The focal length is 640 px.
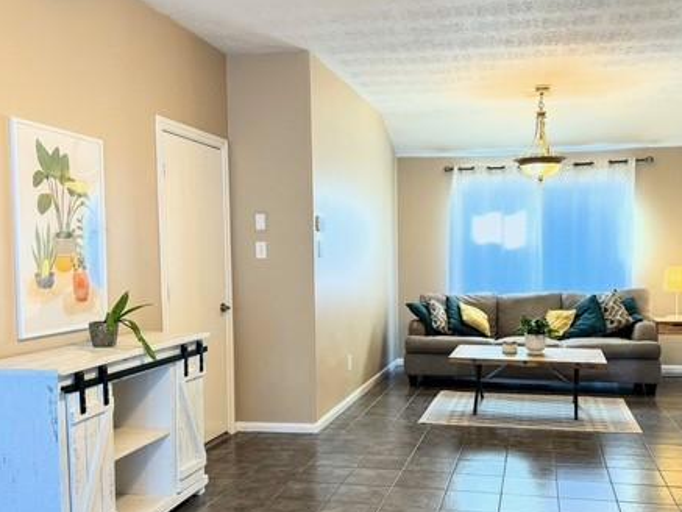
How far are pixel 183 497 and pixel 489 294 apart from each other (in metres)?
4.50

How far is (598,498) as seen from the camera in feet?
10.3

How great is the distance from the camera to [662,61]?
4.58m

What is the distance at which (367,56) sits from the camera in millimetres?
4625

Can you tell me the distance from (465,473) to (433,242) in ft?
13.0

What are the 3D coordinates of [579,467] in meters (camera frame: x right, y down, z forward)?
(1.41, 1.24, 3.63)

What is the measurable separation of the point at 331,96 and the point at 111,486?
3.30 metres

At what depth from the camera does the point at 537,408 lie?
16.7ft

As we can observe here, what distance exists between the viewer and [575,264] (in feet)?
22.3

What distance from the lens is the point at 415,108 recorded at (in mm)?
6195

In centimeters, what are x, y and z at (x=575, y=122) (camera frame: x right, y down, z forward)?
(236, -134, 641)

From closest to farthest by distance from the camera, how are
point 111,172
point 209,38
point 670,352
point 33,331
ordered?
point 33,331
point 111,172
point 209,38
point 670,352

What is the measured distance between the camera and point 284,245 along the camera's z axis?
4577mm

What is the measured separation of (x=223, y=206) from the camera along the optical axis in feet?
15.1

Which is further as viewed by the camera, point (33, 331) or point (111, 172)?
point (111, 172)

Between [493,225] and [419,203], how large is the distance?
88 centimetres

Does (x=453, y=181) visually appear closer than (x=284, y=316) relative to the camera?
No

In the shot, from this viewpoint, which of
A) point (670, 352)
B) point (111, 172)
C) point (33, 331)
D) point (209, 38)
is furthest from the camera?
point (670, 352)

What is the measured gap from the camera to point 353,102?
18.3ft

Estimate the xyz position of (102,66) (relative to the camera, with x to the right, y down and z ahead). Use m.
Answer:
(-1.18, -0.94, 3.40)

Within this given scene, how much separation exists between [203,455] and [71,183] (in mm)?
1519

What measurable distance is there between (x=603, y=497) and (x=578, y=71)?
3.17 m

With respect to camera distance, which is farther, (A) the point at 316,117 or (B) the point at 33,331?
(A) the point at 316,117
